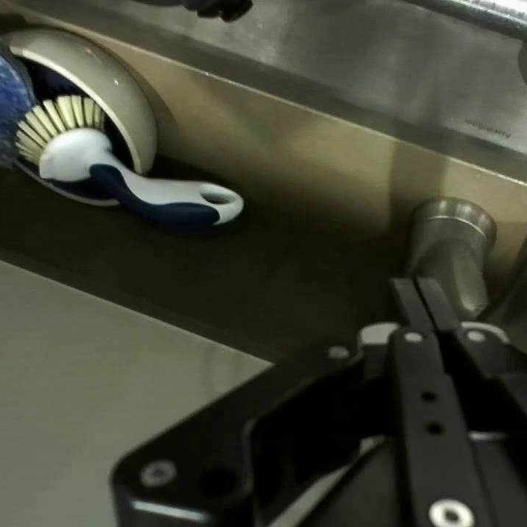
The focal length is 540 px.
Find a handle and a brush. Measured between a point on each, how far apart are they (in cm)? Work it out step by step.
Handle: pixel (192, 203), depth: about 38.3 cm
Brush: pixel (62, 141), depth: about 36.2 cm
Gap in the image plane: about 9.1 cm
Depth gap = 38.3 - 36.2 = 2.1 cm
Total distance = sqrt(gap in the image plane^2 + depth gap^2) = sqrt(9.1^2 + 2.1^2) = 9.3 cm
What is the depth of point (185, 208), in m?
0.381
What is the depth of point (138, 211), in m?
0.379
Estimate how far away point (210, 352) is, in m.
0.410
